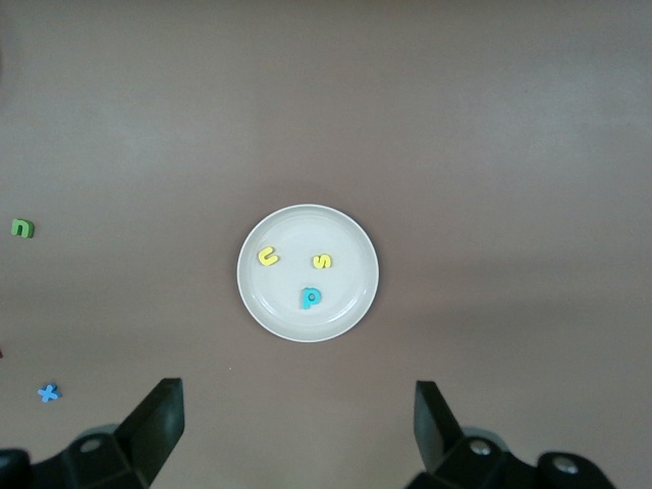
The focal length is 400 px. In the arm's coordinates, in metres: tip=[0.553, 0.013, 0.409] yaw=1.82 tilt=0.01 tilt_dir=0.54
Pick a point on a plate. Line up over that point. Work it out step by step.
Plate: pixel (307, 260)
Spot straight below the gripper: (317, 251)
Offset right in the picture ≈ -0.014 m
Offset up in the picture ≈ -0.012 m
Picture right, in the arm's axes = (cos(yaw), sin(yaw)) = (cos(1.82), sin(1.82)) = (-0.247, 0.969)
Picture up, in the arm's axes = (-sin(yaw), cos(yaw)) = (-0.969, -0.247)
Move = offset right · picture right + offset up · picture up = -0.014 · (-0.247, 0.969) + (-0.012) · (-0.969, -0.247) = (0.015, -0.011) m
Target = tip + move = (0.553, 0.013) + (0.015, -0.011) = (0.568, 0.002) m
Distance to move = √(0.015² + (-0.011)²) = 0.019 m
Already lined up (within 0.02 m)? 0.019 < 0.02, so yes
